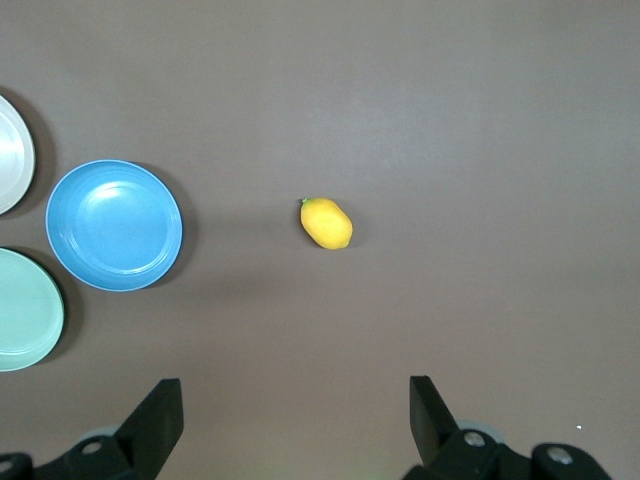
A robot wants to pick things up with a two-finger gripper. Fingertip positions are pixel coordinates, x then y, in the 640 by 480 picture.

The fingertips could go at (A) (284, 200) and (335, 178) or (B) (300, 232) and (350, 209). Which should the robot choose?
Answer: B

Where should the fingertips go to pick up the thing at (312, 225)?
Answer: [[306, 240], [344, 203]]

